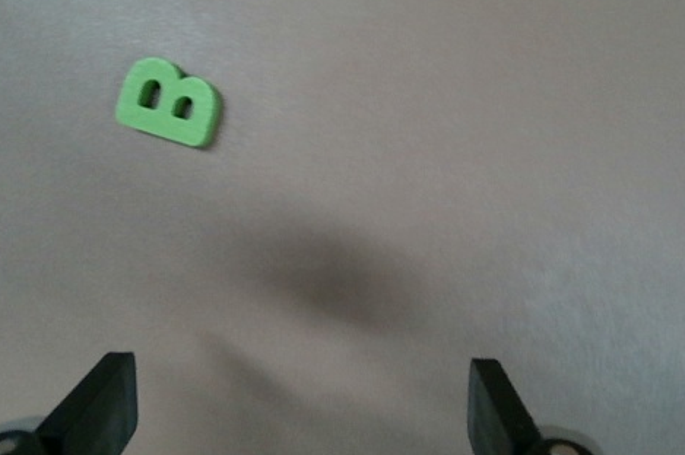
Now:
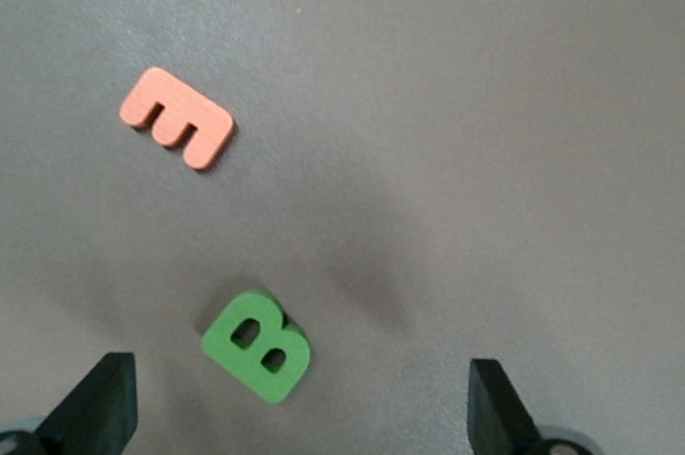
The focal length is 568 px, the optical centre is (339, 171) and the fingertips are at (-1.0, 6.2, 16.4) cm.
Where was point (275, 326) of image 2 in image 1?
[172, 78]
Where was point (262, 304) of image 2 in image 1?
[155, 64]
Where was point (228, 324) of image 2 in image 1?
[133, 92]
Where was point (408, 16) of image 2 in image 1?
out of view
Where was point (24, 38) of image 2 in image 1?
out of view
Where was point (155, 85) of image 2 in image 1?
out of view
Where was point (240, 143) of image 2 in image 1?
out of view
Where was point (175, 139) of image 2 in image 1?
out of view
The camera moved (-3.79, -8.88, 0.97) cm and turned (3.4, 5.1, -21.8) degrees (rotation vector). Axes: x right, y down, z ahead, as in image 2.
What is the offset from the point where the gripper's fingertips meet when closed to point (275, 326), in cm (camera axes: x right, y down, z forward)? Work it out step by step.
Same point in image 1: (172, 78)
Lens distortion: small
With the camera's turn undone = (172, 78) rotated by (-3.4, -5.1, 21.8) degrees = (160, 44)
Shift in y = 44 − 326 = -282 px
Pixels from centre = 44 − 171 = -127 px
Depth = (focal length × move down − pixels from centre × move ahead) / shift = (568 × (-8.88) − (-127) × 0.97) / (-282) = (-5043.84 − (-123.19)) / (-282) = -4920.65 / (-282) = 17.4 cm
Right of the camera = (x − centre x) × depth / focal length = (275 − 339) × 17.4 / 568 = -2.0 cm
Down from the camera = (y − centre y) × depth / focal length = (326 − 171) × 17.4 / 568 = 4.7 cm
Offset = (right, down, depth) − fingertips = (-2.0, 4.7, 17.4) − (-1.0, 6.2, 16.4) = (-1.0, -1.5, 1.0) cm
Between the fingers? maybe
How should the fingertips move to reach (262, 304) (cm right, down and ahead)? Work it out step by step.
Same point in image 1: (155, 64)
Lens distortion: small
With the camera's turn undone = (155, 64) rotated by (-3.4, -5.1, 21.8) degrees = (150, 24)
Shift in y = 24 − 304 = -280 px
Pixels from centre = 24 − 171 = -147 px
Depth = (focal length × move down − pixels from centre × move ahead) / shift = (568 × (-8.88) − (-147) × 0.97) / (-280) = (-5043.84 − (-142.59)) / (-280) = -4901.25 / (-280) = 17.5 cm
Right of the camera = (x − centre x) × depth / focal length = (262 − 339) × 17.5 / 568 = -2.4 cm
Down from the camera = (y − centre y) × depth / focal length = (304 − 171) × 17.5 / 568 = 4.1 cm
Offset = (right, down, depth) − fingertips = (-2.4, 4.1, 17.5) − (-1.0, 6.2, 16.4) = (-1.4, -2.1, 1.1) cm
Between the fingers? no
